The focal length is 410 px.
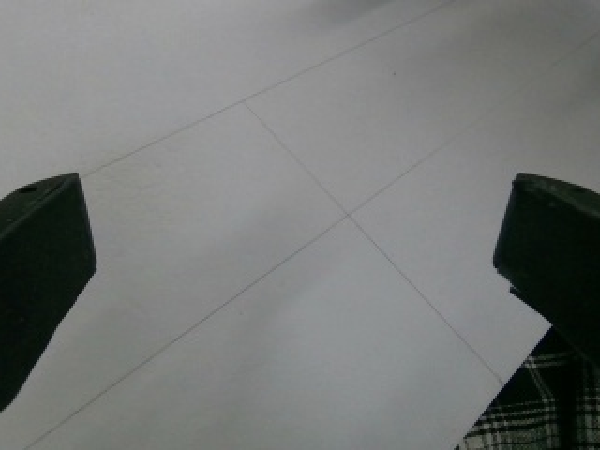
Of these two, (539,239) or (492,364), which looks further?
(492,364)

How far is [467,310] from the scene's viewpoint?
0.211m

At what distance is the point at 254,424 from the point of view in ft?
0.529

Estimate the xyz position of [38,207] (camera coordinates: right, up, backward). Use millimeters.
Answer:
(-45, 3, -67)

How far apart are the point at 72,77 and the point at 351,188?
0.168m

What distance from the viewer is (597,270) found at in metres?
0.072

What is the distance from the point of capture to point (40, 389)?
14.8cm

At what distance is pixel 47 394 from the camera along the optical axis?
14.8 cm

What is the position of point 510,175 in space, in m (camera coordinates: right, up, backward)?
(0.130, 0.031, -0.262)

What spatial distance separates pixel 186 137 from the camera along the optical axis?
21.8cm

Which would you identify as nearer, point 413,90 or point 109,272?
point 109,272

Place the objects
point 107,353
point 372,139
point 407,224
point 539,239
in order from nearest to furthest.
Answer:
point 539,239 → point 107,353 → point 407,224 → point 372,139

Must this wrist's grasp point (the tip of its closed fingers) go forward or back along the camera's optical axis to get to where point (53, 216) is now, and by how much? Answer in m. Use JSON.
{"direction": "back", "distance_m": 0.037}

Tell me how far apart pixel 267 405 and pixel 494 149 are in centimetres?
21.1

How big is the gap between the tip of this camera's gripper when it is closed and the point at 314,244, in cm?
10.0

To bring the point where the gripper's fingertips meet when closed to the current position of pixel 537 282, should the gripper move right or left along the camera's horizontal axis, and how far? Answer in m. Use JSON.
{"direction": "right", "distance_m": 0.051}

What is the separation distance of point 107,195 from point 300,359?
0.119 m

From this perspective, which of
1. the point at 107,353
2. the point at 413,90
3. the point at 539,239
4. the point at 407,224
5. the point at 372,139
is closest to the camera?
the point at 539,239

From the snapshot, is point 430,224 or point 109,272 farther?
point 430,224

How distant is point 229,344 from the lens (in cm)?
17.3

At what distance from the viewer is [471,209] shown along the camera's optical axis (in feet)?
0.793

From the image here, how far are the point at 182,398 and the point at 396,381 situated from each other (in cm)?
9.3

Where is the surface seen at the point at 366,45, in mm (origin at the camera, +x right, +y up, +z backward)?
(46, 125, -288)

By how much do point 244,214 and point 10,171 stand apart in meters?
0.115

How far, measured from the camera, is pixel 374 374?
18.4 centimetres

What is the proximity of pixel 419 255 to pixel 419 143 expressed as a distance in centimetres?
7.7

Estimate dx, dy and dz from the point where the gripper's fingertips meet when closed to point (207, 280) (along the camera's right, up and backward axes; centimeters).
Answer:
(-3.9, -3.0, -7.6)
